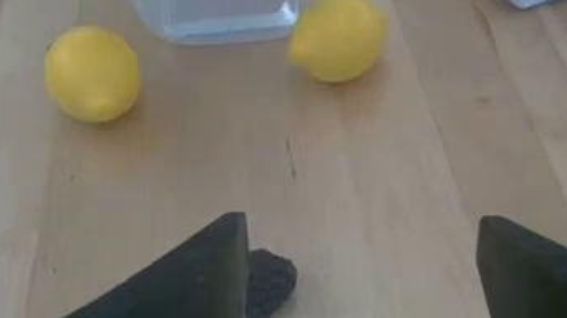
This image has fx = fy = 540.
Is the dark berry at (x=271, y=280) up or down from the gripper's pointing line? In the end effector's frame, the vertical direction toward the dark berry at (x=271, y=280) is down.
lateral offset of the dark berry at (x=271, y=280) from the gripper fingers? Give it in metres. 0.026 m left to line up with the dark berry at (x=271, y=280).
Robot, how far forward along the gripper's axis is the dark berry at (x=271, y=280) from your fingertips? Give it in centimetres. Something like 8.3 cm.
